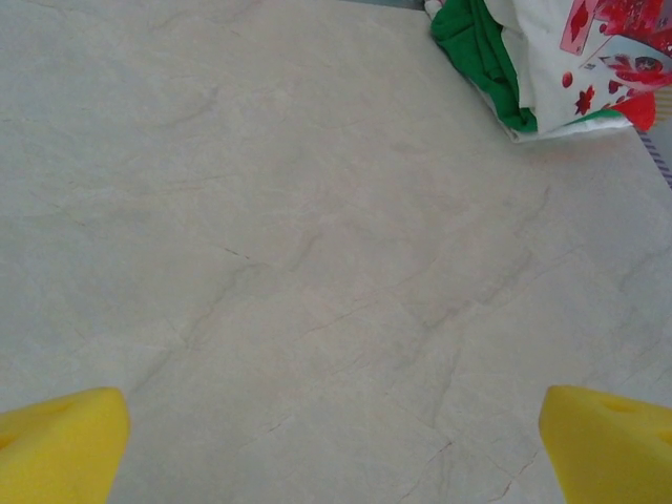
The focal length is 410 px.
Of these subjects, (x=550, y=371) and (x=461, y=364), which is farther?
(x=550, y=371)

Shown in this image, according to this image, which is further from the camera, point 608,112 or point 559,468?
point 608,112

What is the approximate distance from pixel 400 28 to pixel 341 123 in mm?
171

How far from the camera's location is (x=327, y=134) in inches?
13.69

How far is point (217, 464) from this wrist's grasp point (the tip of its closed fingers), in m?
0.168

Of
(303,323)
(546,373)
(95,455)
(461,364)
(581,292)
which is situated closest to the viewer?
(95,455)

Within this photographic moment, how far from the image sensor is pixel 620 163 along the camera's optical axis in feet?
1.689

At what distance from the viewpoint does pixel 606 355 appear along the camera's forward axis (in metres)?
0.375

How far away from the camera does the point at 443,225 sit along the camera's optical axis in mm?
359

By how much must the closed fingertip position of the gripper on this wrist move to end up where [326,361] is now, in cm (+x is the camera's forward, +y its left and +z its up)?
(17.9, 0.3, -3.6)

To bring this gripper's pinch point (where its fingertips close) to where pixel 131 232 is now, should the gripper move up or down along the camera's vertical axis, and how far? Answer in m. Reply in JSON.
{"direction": "up", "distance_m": 0.048}

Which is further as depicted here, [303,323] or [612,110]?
[612,110]

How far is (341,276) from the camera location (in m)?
0.301

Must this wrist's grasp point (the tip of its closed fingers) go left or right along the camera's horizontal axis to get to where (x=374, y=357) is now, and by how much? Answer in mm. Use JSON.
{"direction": "right", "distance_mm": 30}

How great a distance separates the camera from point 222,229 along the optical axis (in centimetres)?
28.0

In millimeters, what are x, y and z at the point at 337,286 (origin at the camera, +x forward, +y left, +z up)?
(297, -5, -23)

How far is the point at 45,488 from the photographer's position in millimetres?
69

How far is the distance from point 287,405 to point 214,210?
0.137 m

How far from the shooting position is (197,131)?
30.2cm

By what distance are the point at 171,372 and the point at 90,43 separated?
0.243 m

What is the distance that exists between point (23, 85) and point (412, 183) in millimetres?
293

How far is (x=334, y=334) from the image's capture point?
11.09 inches

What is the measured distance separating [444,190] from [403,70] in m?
0.140

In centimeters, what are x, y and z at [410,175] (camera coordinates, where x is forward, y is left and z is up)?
(36.6, -7.1, 6.9)

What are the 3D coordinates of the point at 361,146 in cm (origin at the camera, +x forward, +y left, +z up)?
(35.7, -2.8, 9.3)

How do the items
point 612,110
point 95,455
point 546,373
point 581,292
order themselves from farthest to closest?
point 612,110 → point 581,292 → point 546,373 → point 95,455

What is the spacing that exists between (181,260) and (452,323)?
8.11 inches
